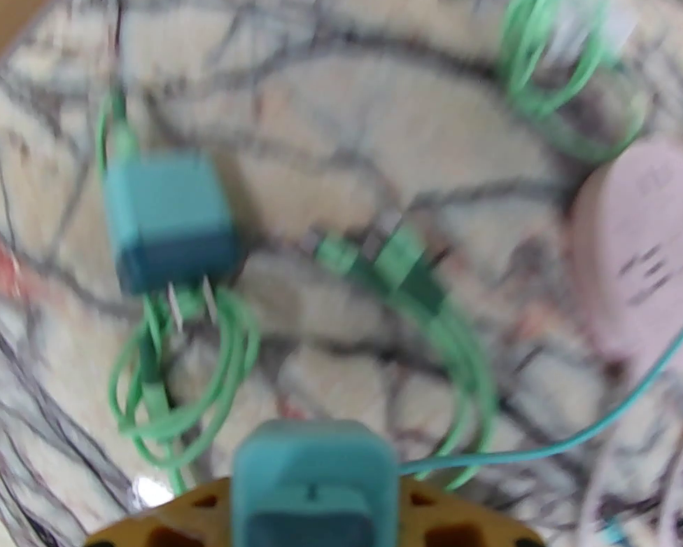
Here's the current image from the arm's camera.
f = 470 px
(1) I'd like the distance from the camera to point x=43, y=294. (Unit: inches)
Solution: That's 6.7 in.
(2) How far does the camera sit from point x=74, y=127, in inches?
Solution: Estimated at 7.2 in.
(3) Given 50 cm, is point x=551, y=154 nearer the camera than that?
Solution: yes
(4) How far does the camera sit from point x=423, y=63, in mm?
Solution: 194 mm.
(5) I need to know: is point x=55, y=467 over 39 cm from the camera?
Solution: no
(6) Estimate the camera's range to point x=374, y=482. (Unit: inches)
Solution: It's roughly 2.7 in from the lens.
